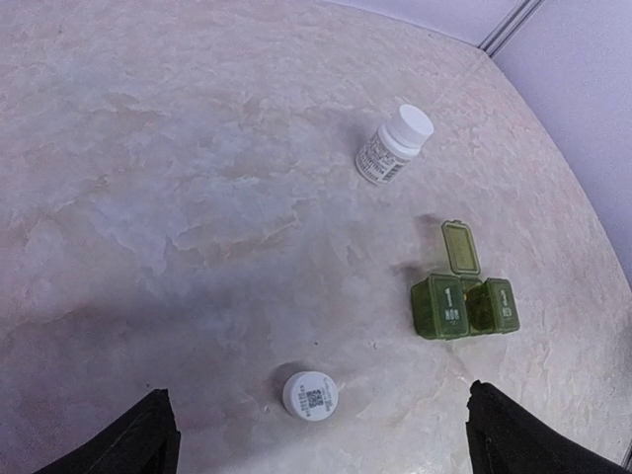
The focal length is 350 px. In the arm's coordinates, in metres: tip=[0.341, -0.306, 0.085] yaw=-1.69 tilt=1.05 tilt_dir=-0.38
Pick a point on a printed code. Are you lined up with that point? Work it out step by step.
Printed code: pixel (314, 397)
Where the gripper would land if lowered straight down: (258, 415)
Offset right in the picture ≈ 0.024 m
Offset up in the picture ≈ 0.009 m
Picture right, in the arm's axes = (cos(yaw), sin(yaw)) = (cos(-1.69), sin(-1.69)) = (-0.119, -0.993)
Picture up, in the arm's axes = (-sin(yaw), cos(yaw)) = (0.993, -0.119)
Move = offset right * picture right + offset up * picture up = 0.024 * (-0.119, -0.993) + 0.009 * (0.993, -0.119) = (0.006, -0.025) m
New position = tip + move = (0.341, -0.306) + (0.006, -0.025) = (0.347, -0.331) m
Length of the move = sqrt(0.006^2 + (-0.025)^2) = 0.026 m
Lined up (within 0.02 m)? 0.026 >= 0.02, so no
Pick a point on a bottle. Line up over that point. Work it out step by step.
Bottle: pixel (396, 143)
Where the gripper would land if lowered straight down: (258, 415)
Offset right in the picture ≈ 0.072 m
Offset up in the picture ≈ 0.163 m
Picture right, in the arm's axes = (cos(yaw), sin(yaw)) = (cos(-1.69), sin(-1.69)) = (-0.119, -0.993)
Picture up, in the arm's axes = (-sin(yaw), cos(yaw)) = (0.993, -0.119)
Move = offset right * picture right + offset up * picture up = 0.072 * (-0.119, -0.993) + 0.163 * (0.993, -0.119) = (0.153, -0.091) m
New position = tip + move = (0.341, -0.306) + (0.153, -0.091) = (0.494, -0.397) m
Length of the move = sqrt(0.153^2 + (-0.091)^2) = 0.178 m
Already lined up (within 0.02 m)? 0.178 >= 0.02, so no
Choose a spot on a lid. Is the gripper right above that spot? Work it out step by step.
Lid: pixel (457, 234)
Where the gripper would land if lowered straight down: (258, 415)
Offset right in the picture ≈ 0.133 m
Offset up in the picture ≈ 0.118 m
Picture right, in the arm's axes = (cos(yaw), sin(yaw)) = (cos(-1.69), sin(-1.69)) = (-0.119, -0.993)
Picture up, in the arm's axes = (-sin(yaw), cos(yaw)) = (0.993, -0.119)
Move = offset right * picture right + offset up * picture up = 0.133 * (-0.119, -0.993) + 0.118 * (0.993, -0.119) = (0.101, -0.146) m
New position = tip + move = (0.341, -0.306) + (0.101, -0.146) = (0.442, -0.452) m
Length of the move = sqrt(0.101^2 + (-0.146)^2) = 0.178 m
Lined up (within 0.02 m)? 0.178 >= 0.02, so no
